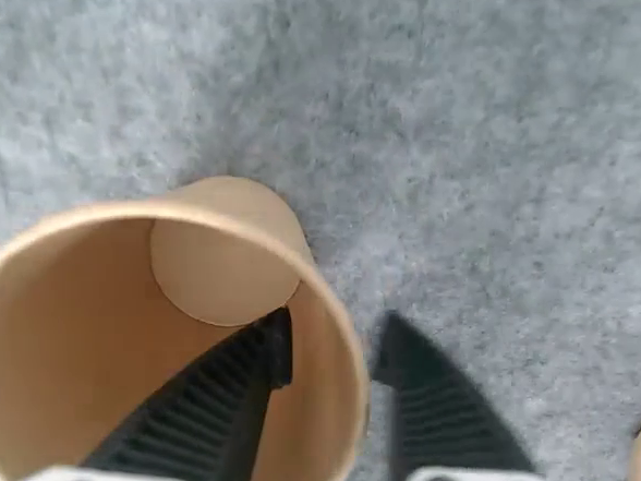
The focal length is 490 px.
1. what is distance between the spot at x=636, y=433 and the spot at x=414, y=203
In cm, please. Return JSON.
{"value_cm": 14.0}
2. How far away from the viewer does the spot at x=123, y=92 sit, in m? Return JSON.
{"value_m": 0.167}
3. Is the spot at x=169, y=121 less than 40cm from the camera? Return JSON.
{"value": true}
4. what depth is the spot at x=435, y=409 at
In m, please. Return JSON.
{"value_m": 0.096}
